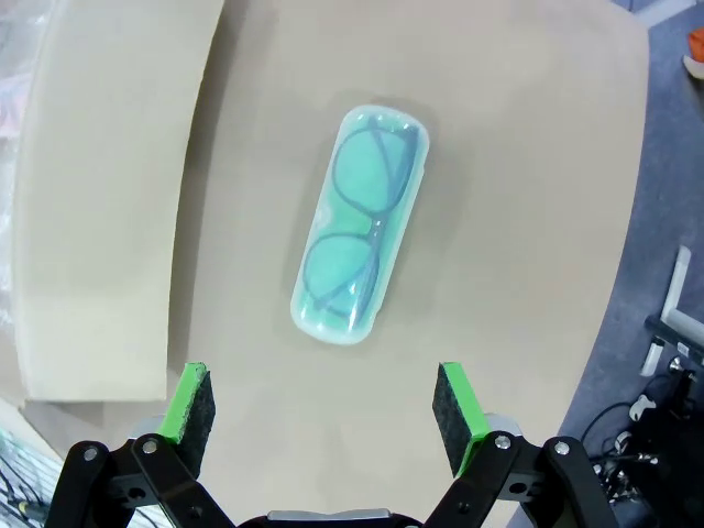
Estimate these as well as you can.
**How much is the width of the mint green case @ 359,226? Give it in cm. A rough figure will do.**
6 cm

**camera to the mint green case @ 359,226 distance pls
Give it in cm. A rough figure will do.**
26 cm

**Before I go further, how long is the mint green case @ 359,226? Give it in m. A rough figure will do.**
0.16 m

